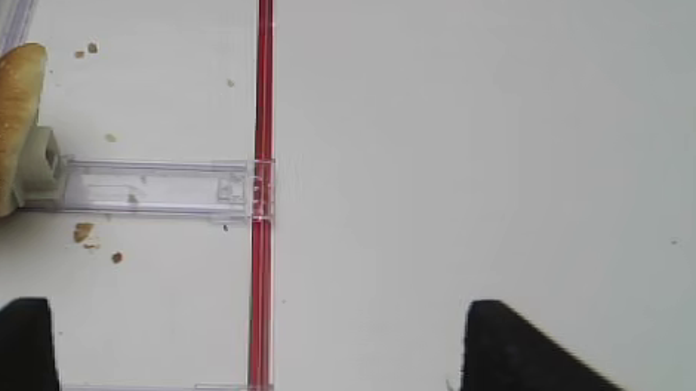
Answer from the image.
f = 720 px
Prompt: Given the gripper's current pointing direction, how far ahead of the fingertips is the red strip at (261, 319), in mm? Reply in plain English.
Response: 206 mm from the fingertips.

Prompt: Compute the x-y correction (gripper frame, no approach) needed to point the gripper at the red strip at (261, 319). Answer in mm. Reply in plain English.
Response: It's 2 mm right and 134 mm down in the gripper's frame.

